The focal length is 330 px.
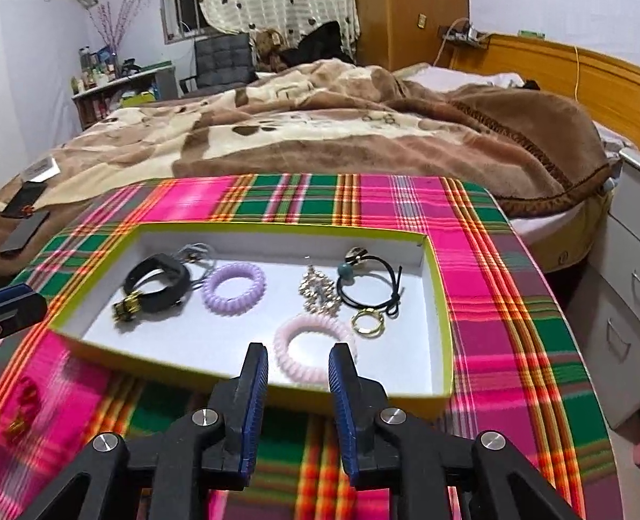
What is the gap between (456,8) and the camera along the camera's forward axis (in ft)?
4.808

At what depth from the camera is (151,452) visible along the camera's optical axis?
0.208ft

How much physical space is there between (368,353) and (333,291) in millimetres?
60

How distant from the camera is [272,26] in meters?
2.079

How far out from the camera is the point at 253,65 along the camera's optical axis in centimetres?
216.9

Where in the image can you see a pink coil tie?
(312, 340)

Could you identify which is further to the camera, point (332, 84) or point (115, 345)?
point (332, 84)

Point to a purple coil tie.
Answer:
[234,289]

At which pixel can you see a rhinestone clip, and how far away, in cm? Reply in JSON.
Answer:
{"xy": [320, 289], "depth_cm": 25.4}

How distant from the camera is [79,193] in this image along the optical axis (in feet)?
2.003

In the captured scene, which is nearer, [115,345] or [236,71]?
[115,345]

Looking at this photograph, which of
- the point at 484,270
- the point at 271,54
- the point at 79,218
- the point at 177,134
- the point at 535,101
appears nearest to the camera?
the point at 484,270

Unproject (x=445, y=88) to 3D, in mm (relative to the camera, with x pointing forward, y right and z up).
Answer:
(1218, 553, 736)

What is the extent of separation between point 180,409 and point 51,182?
2.788ft

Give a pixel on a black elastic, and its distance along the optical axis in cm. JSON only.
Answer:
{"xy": [368, 281], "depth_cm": 26.7}

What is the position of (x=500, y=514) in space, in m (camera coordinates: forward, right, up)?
(0.043, 0.037, -0.049)

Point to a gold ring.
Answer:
[366, 323]

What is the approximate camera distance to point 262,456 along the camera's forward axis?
0.157 metres

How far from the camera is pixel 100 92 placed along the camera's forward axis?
6.108ft

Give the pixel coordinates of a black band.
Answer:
(156, 281)

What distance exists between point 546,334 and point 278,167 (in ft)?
1.828

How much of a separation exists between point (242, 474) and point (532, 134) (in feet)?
2.930

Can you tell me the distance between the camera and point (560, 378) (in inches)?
7.06
